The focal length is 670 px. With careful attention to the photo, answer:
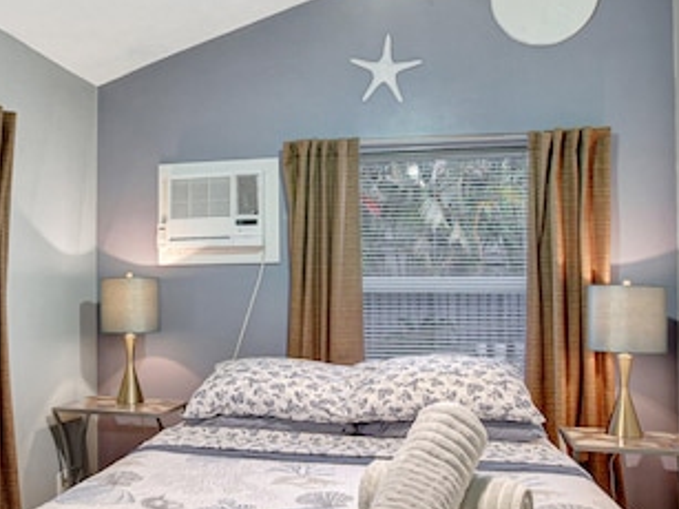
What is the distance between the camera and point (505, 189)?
3.19m

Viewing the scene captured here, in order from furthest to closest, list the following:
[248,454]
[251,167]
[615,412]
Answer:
1. [251,167]
2. [615,412]
3. [248,454]

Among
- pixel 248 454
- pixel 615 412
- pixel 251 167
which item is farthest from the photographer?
pixel 251 167

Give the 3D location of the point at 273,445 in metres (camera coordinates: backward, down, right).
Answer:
(-2.28, 0.67, -0.24)

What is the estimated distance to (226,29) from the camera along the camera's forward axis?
3.28 meters

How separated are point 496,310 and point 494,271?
0.60 feet

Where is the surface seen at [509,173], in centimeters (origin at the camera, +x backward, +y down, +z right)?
(-320, -35, 74)

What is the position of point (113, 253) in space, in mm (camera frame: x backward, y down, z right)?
(-3301, -6, -1171)

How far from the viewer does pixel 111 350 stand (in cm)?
327

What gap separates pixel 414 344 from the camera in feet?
10.4

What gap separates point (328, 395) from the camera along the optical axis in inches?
101

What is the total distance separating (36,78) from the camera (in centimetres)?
283

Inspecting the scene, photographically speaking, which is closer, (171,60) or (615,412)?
(615,412)

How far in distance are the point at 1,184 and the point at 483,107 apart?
2.10 metres

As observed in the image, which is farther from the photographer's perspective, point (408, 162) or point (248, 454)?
point (408, 162)

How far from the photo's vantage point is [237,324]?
3197 millimetres

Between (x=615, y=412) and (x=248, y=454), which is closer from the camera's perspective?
(x=248, y=454)

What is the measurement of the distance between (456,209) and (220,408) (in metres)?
1.43

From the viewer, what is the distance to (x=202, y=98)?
10.8 feet

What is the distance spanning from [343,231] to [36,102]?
1489 millimetres

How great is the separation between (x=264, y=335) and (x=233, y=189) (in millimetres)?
722

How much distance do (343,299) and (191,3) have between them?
147 centimetres

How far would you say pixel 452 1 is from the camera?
3.23 m
